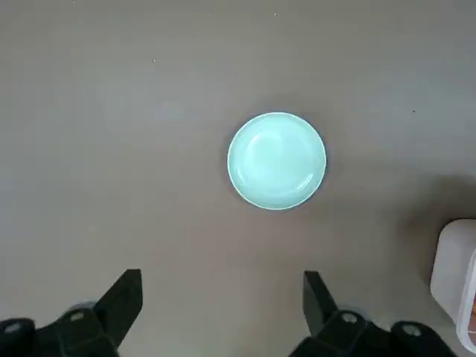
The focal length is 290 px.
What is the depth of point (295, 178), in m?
0.611
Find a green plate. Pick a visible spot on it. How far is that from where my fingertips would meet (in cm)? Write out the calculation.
Where the fingertips would meet: pixel (224, 276), depth: about 15.6 cm
Green plate: pixel (277, 160), depth: about 60.8 cm
Ahead = object depth - fingertip depth = 60.8 - 15.6 = 45.2 cm
Right of the fingertips: about 8.8 cm
Down from the fingertips: about -9.8 cm
Straight-line distance = sqrt(ahead^2 + right^2 + down^2) = sqrt(45.2^2 + 8.8^2 + (-9.8)^2) = 47.1 cm
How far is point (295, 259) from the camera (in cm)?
64.8
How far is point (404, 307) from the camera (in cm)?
64.7
